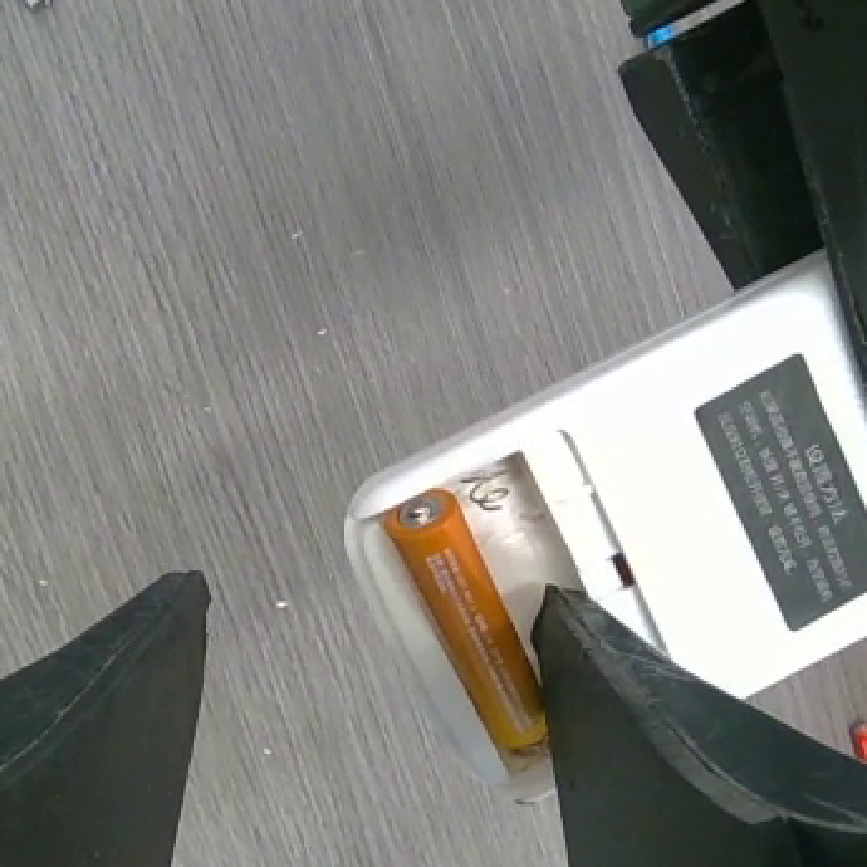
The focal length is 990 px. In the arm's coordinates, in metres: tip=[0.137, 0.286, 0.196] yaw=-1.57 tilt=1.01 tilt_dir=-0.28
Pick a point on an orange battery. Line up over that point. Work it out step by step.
Orange battery: pixel (430, 534)
Going straight down, the gripper lands at: (369, 600)
Error right in the picture ≈ 0.001 m
Error up in the picture ≈ 0.010 m
Picture right, in the arm's axes = (cos(yaw), sin(yaw)) = (cos(-1.57), sin(-1.57)) = (0.001, -1.000)
Picture up, in the arm's axes = (-sin(yaw), cos(yaw)) = (1.000, 0.001)
Move = error right × picture right + error up × picture up = 0.001 × (0.001, -1.000) + 0.010 × (1.000, 0.001) = (0.010, -0.001) m
New position = tip + move = (0.137, 0.286) + (0.010, -0.001) = (0.147, 0.285) m
Distance to move = √(0.010² + (-0.001)²) = 0.010 m
Lined up already (within 0.02 m)? 0.010 < 0.02, so yes
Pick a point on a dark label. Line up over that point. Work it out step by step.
Dark label: pixel (767, 430)
Going straight down, the gripper lands at: (369, 600)
Error right in the picture ≈ 0.041 m
Error up in the picture ≈ 0.024 m
Picture right, in the arm's axes = (cos(yaw), sin(yaw)) = (cos(-1.57), sin(-1.57)) = (0.001, -1.000)
Picture up, in the arm's axes = (-sin(yaw), cos(yaw)) = (1.000, 0.001)
Move = error right × picture right + error up × picture up = 0.041 × (0.001, -1.000) + 0.024 × (1.000, 0.001) = (0.024, -0.041) m
New position = tip + move = (0.137, 0.286) + (0.024, -0.041) = (0.161, 0.245) m
Distance to move = √(0.024² + (-0.041)²) = 0.048 m
Lined up already (within 0.02 m)? 0.048 ≥ 0.02, so no
